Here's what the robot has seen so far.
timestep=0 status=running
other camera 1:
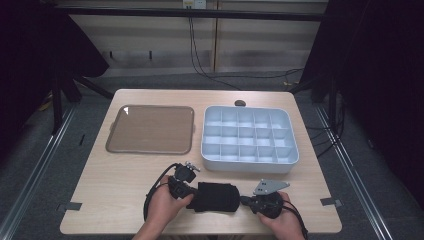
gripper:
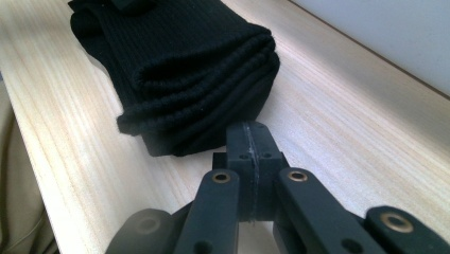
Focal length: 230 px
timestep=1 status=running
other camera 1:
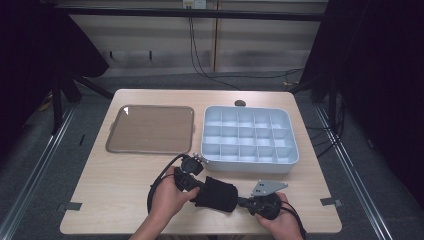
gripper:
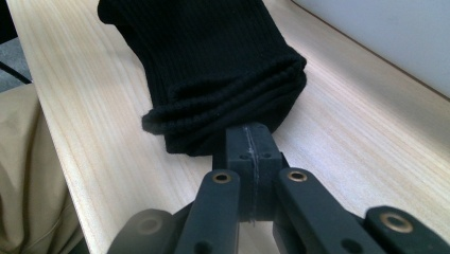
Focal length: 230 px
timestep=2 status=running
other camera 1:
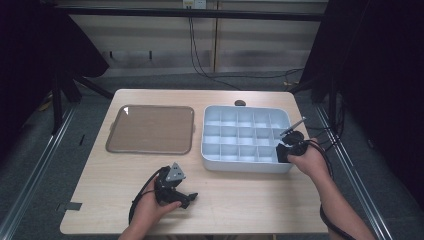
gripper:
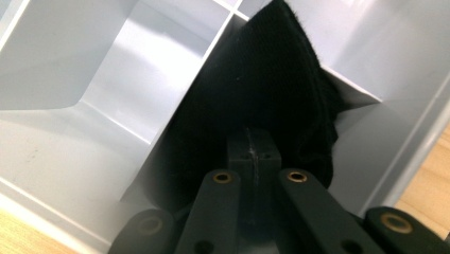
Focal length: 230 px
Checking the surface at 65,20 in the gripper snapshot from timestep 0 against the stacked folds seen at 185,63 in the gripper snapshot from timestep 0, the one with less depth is the stacked folds seen at 185,63 in the gripper snapshot from timestep 0.
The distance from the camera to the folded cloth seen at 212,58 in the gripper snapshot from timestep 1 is 10.5 centimetres.
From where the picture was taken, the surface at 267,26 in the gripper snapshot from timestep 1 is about 10.6 centimetres away.
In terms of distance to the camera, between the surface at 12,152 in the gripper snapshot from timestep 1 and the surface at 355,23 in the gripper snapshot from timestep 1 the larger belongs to the surface at 12,152 in the gripper snapshot from timestep 1.
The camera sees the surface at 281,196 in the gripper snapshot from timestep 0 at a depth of 6.6 centimetres.
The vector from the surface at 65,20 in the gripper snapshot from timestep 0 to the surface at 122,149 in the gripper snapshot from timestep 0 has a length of 13.9 centimetres.
